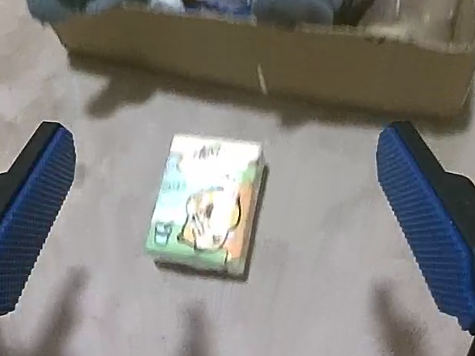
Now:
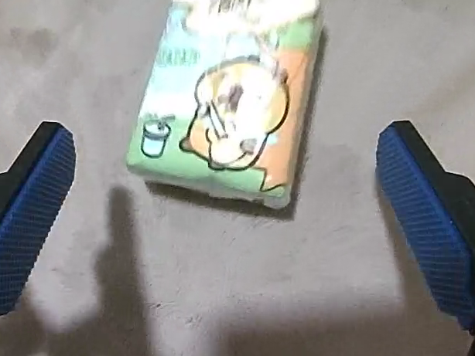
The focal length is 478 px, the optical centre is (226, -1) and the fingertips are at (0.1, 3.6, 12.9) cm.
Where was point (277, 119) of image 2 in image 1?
[234, 222]
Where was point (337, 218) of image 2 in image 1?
[275, 282]
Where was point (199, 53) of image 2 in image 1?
[187, 184]
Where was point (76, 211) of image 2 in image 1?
[109, 280]
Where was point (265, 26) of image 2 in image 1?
[227, 169]
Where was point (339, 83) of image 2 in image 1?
[275, 199]
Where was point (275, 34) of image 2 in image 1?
[233, 173]
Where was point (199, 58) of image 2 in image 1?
[187, 187]
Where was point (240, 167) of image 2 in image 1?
[212, 250]
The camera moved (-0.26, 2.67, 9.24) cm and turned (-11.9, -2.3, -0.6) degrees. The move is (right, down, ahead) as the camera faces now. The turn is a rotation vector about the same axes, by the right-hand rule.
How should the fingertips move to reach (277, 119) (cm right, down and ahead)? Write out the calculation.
In image 1: (234, 222)
Lens distortion: large, but it has little effect on this depth
With the camera's turn undone = (234, 222) rotated by (11.9, 2.3, 0.6) degrees = (250, 111)
Parallax in x = 250 - 277 = -27 px
Pixels from centre = 250 - 226 = 24 px
Depth = (focal length * move right - pixels from centre * move ahead) / parallax = (478 * (-0.26) - 24 * 9.24) / (-27) = (-124.28 - 221.76) / (-27) = -346.04 / (-27) = 12.8 cm
Right of the camera = (x - centre x) * depth / focal length = (277 - 226) * 12.8 / 478 = 1.4 cm
Down from the camera = (y - centre y) * depth / focal length = (119 - (-1)) * 12.8 / 478 = 3.2 cm
From the fingertips = (right, down, depth) - fingertips = (1.4, 3.2, 12.8) - (0.1, 3.6, 12.9) = (1.3, -0.4, -0.1) cm
Between the fingers? yes
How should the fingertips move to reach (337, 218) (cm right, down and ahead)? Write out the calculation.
In image 1: (275, 282)
Lens distortion: too large to triangulate
Estimated depth: about 12.4 cm
Right of the camera: about 3.2 cm
Down from the camera: about 6.3 cm
From the fingertips = (right, down, depth) - fingertips = (3.2, 6.3, 12.4) - (0.1, 3.6, 12.9) = (3.1, 2.7, -0.5) cm
Between the fingers? no
